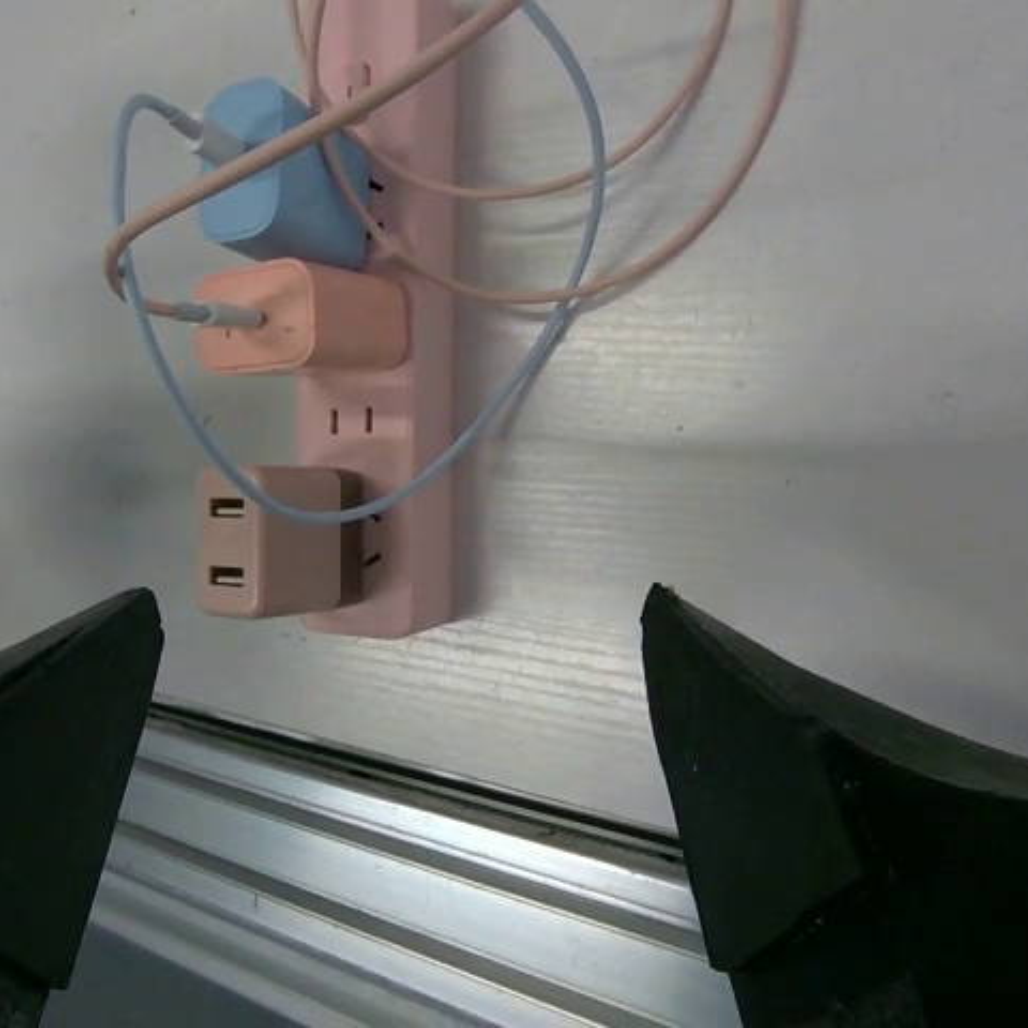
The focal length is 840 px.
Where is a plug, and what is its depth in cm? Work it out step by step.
Location: (330, 320)
Opposite edges: (299, 261), (302, 366)
Span in the image = √((302 − 299)² + (366 − 261)²) = 105 px
True span ≈ 2.5 cm
Depth = focal length × true span / span in the image = 840 × 2.5 / 105 = 20.0 cm
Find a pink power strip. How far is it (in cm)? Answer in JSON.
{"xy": [378, 427], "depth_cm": 24.4}
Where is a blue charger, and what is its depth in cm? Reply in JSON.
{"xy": [288, 213], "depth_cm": 21.4}
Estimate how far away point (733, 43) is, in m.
0.22
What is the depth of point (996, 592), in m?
0.19
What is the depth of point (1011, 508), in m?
0.19
